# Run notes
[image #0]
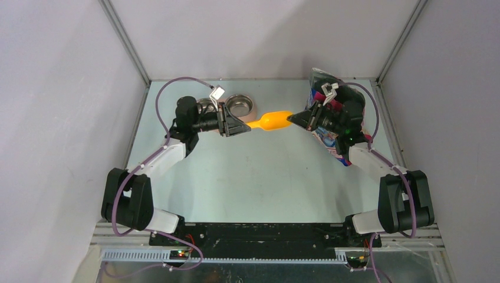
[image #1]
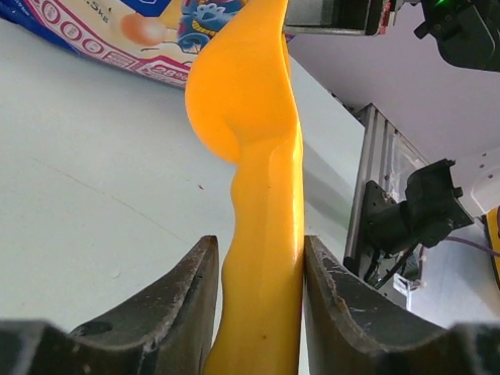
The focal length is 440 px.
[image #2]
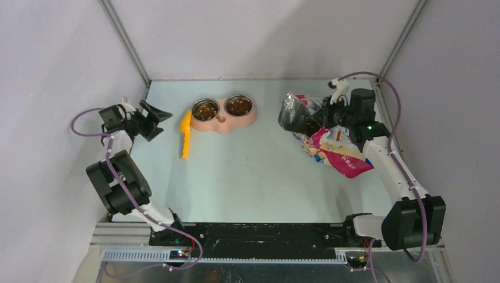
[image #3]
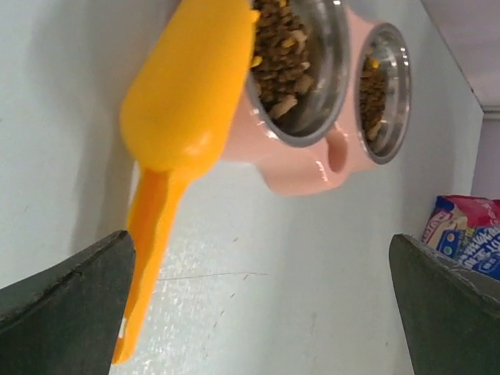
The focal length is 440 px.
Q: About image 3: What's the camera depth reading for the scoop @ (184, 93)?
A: about 22.8 centimeters
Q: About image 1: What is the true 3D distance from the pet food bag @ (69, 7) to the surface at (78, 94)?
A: about 8.7 centimeters
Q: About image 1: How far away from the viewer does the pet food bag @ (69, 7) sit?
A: about 36.8 centimeters
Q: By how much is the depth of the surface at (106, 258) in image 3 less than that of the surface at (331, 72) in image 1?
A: 66.3 centimeters
